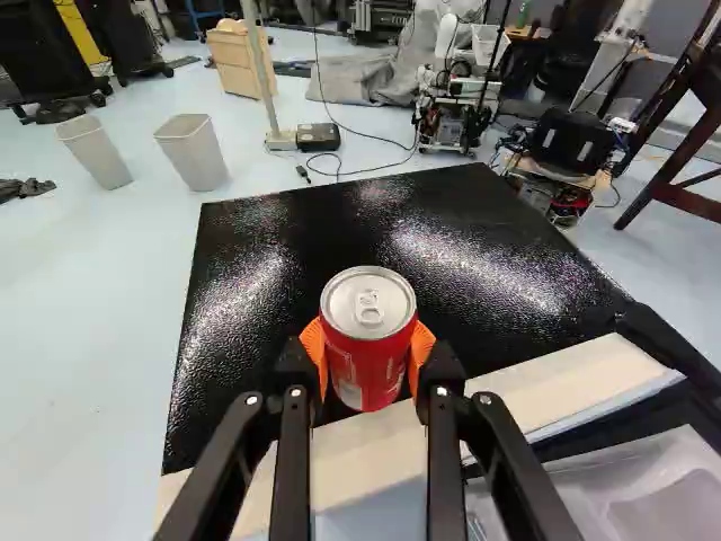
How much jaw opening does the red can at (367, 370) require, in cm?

5.0 centimeters

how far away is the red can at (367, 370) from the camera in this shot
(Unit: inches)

6.6 inches

